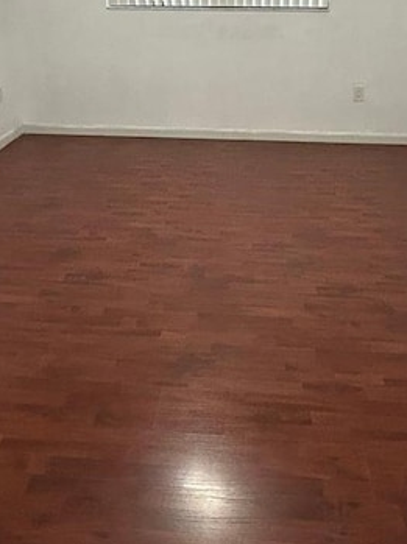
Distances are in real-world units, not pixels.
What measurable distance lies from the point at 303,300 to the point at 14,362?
125 cm

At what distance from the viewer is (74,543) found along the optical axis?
1578 mm

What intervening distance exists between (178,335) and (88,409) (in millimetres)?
474

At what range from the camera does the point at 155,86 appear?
429 cm

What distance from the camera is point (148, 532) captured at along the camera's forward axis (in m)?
1.60

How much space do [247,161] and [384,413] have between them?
2496 millimetres

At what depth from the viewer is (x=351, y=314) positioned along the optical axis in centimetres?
238

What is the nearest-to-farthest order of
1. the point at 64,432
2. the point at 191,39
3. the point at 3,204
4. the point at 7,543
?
the point at 7,543
the point at 64,432
the point at 3,204
the point at 191,39

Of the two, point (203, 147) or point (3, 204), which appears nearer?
point (3, 204)

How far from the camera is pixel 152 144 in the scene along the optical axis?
14.3 ft

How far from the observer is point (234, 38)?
399 centimetres

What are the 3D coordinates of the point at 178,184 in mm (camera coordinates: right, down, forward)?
(-173, -663, 3613)

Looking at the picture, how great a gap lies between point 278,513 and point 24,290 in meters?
1.51

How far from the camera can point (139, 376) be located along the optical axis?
2.08 m

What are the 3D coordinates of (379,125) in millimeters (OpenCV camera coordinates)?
(1548, -1313, 4285)

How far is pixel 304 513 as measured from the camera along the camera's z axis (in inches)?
64.5

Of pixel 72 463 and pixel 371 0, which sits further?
pixel 371 0

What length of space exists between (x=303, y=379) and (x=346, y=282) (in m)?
0.71

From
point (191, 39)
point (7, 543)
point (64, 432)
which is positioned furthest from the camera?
point (191, 39)

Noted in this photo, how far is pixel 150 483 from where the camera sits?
1.72 meters

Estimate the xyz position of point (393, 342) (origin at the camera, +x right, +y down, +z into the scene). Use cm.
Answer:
(78, 24, 223)

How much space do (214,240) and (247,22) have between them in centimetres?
215

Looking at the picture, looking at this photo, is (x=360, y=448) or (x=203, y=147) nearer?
(x=360, y=448)
